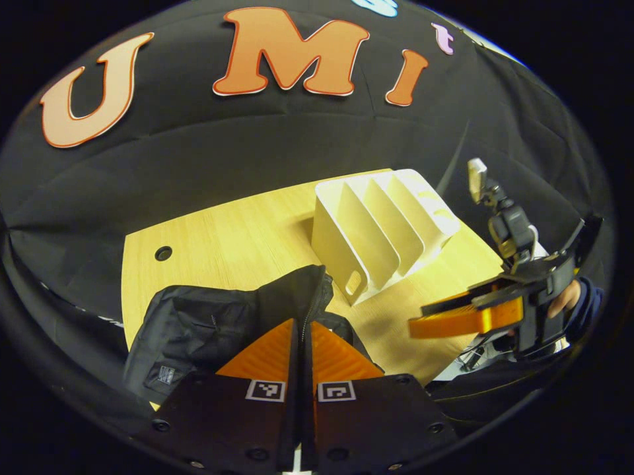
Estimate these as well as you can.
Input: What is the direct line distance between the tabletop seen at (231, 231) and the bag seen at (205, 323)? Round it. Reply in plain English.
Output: Straight-line distance, the tabletop seen at (231, 231) to the bag seen at (205, 323): 32 cm.
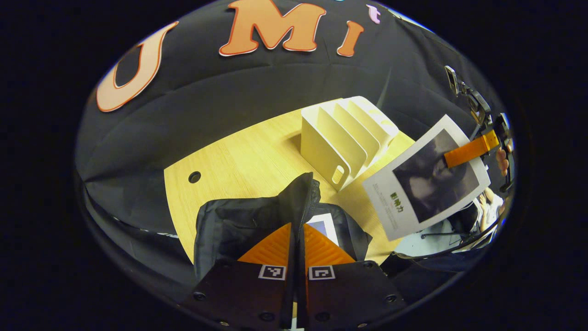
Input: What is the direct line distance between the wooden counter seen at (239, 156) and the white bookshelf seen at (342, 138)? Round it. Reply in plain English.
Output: Straight-line distance, the wooden counter seen at (239, 156) to the white bookshelf seen at (342, 138): 37 cm.
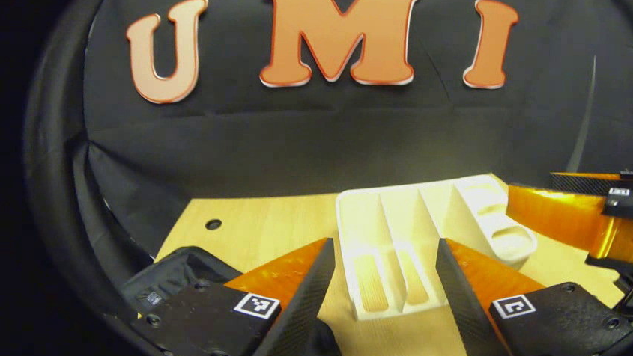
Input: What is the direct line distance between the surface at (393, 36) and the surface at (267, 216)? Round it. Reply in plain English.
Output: Straight-line distance, the surface at (393, 36) to the surface at (267, 216): 65 cm.
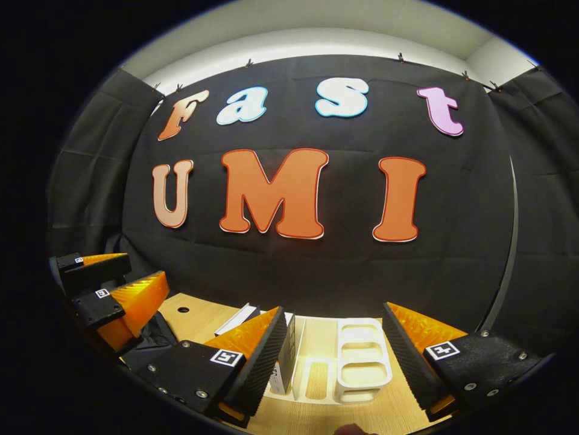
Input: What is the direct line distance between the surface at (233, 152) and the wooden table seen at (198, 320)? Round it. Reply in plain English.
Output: Straight-line distance, the surface at (233, 152) to the wooden table seen at (198, 320): 70 cm.
